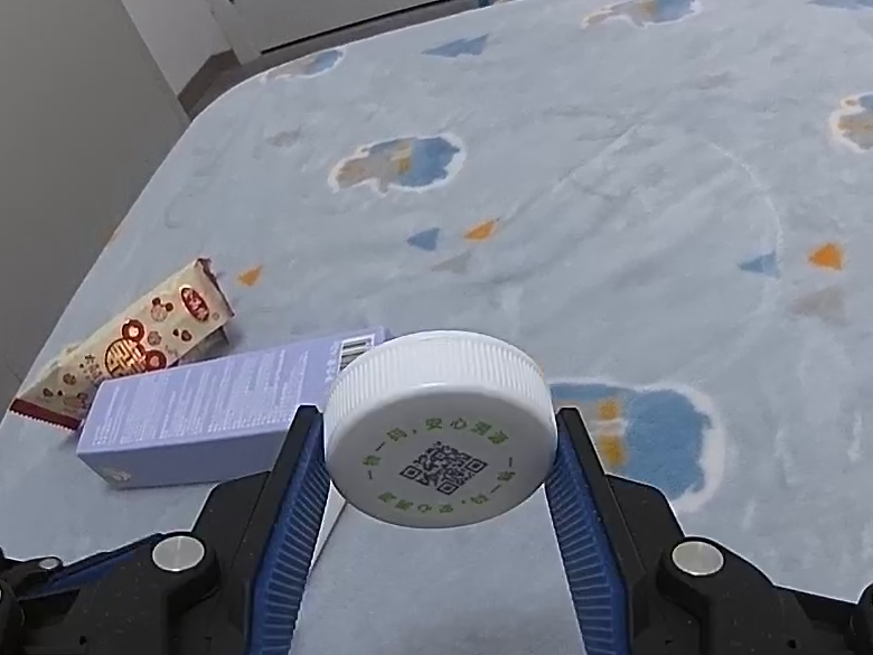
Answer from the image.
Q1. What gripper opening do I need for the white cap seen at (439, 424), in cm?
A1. 3.7 cm

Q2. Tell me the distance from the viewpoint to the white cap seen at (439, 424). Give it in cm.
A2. 10.4 cm

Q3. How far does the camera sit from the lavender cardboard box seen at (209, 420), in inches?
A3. 10.2 in

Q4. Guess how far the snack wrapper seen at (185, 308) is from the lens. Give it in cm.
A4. 31.9 cm

